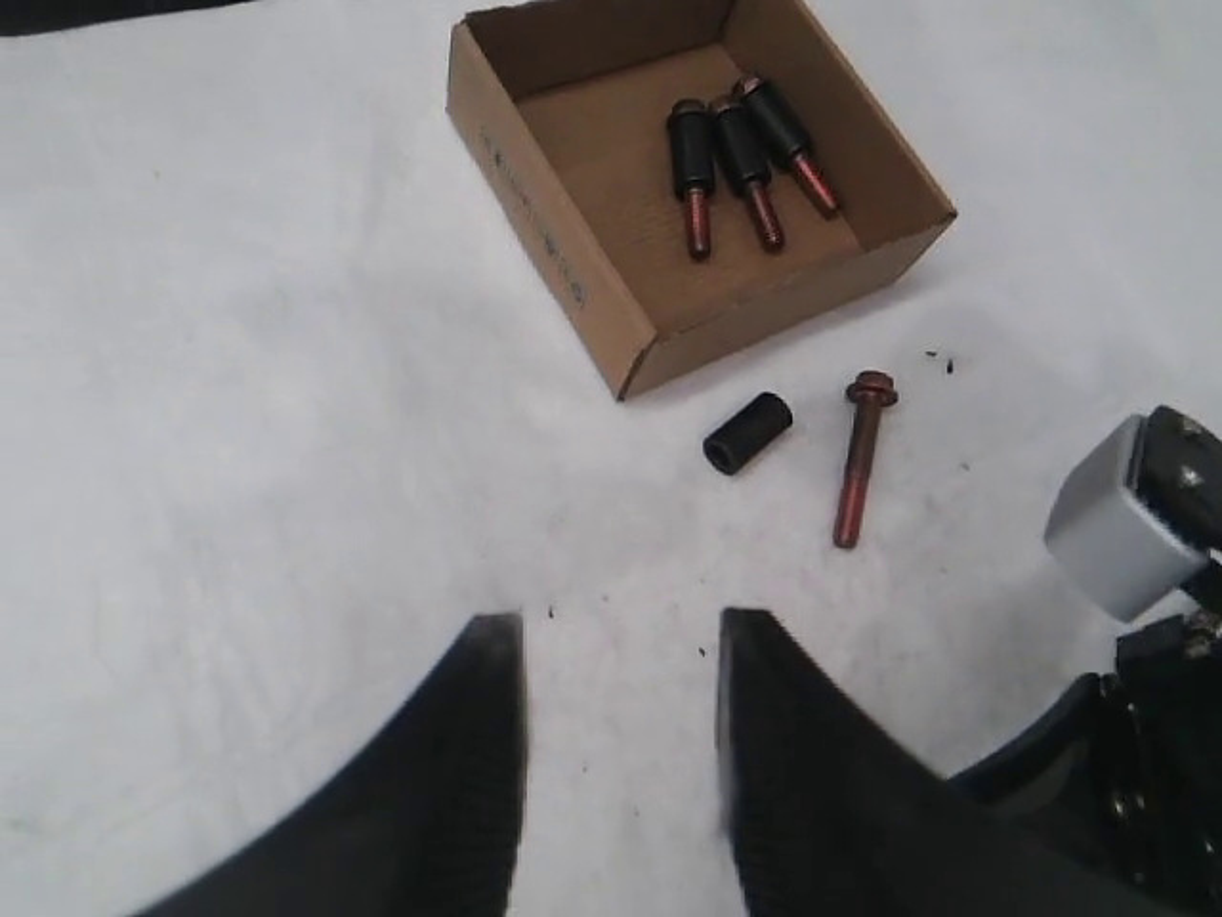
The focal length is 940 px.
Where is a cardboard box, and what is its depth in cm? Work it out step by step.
Pixel: (566, 86)
Edge pixels: (521, 240), (842, 55)
Apparent size = sqrt((842 - 521)^2 + (240 - 55)^2) = 370 px
Real size: about 15.4 cm
Distance = focal length * real size / apparent size = 940 * 15.4 / 370 = 39.1 cm
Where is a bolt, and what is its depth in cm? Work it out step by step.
Pixel: (871, 390)
Edge pixels: (834, 530), (878, 374)
Apparent size = sqrt((878 - 834)^2 + (530 - 374)^2) = 162 px
Real size: about 6.5 cm
Distance = focal length * real size / apparent size = 940 * 6.5 / 162 = 37.7 cm
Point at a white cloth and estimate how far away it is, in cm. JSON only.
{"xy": [312, 430], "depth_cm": 33.2}
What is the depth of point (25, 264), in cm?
33.5
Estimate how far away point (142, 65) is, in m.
0.376
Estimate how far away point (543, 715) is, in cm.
31.1
